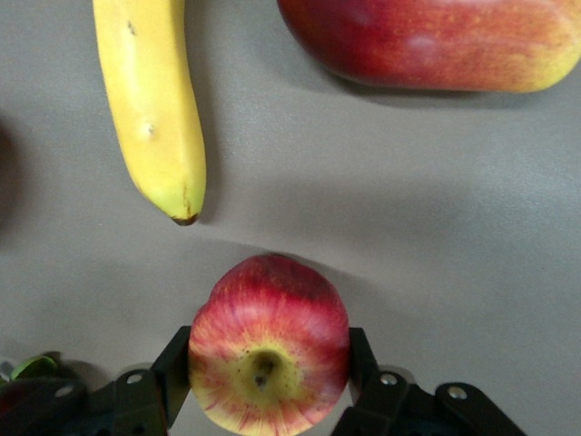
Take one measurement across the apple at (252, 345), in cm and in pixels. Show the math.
True span ≈ 6.2 cm
Edge pixels: (189, 345), (349, 345)
Span in pixels = 349 - 189 = 160 px
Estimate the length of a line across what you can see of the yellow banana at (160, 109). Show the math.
True span ≈ 3.4 cm
Edge pixels: (113, 116), (195, 105)
Span in pixels = √((195 - 113)² + (116 - 105)²) = 83 px
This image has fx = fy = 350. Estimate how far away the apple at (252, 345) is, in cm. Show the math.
Depth = focal length · true span / span in pixels = 350 · 6.2 / 160 = 13.6 cm
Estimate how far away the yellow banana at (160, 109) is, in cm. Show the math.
Depth = focal length · true span / span in pixels = 350 · 3.4 / 83 = 14.3 cm
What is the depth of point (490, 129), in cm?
17.2
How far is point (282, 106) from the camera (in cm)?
17.4
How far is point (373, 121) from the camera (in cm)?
17.4
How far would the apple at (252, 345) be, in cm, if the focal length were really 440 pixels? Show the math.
Depth = focal length · true span / span in pixels = 440 · 6.2 / 160 = 17.1 cm
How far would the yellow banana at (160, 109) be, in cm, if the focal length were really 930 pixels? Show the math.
Depth = focal length · true span / span in pixels = 930 · 3.4 / 83 = 38.1 cm
